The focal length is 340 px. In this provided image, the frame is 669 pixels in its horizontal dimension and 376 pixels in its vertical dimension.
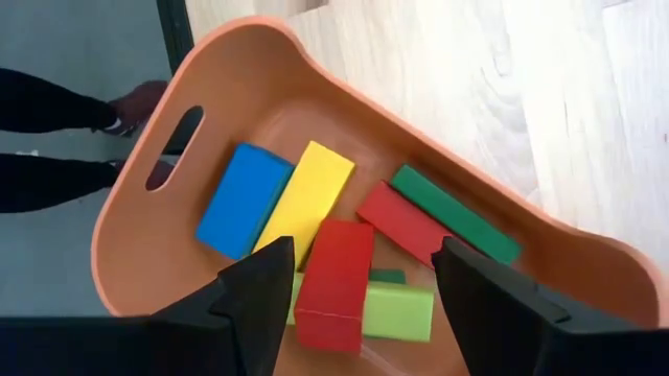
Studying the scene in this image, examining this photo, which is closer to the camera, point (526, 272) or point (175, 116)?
point (175, 116)

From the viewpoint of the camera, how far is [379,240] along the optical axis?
7.98 inches

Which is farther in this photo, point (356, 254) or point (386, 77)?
point (386, 77)

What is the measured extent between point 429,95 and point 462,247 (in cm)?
12.5

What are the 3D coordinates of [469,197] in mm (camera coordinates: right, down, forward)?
(72, 4, 182)

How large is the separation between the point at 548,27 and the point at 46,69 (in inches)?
61.80

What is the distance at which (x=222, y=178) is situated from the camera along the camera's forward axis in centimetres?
20.3

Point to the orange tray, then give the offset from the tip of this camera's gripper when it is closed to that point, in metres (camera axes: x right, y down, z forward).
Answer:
(136,225), offset (-0.107, -0.002, 0.052)

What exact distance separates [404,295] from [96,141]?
1.337 metres

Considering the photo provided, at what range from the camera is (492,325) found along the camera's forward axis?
74 mm

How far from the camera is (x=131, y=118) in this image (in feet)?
3.568

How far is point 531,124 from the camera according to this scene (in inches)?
7.46

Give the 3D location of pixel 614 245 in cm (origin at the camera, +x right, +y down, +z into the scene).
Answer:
(10.0, 2.0, 12.0)

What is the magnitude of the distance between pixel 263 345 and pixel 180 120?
0.117 metres

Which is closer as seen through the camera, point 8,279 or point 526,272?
point 526,272

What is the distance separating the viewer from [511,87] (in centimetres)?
19.0

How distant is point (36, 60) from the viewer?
3.935 ft

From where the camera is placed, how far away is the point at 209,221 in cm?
18.9
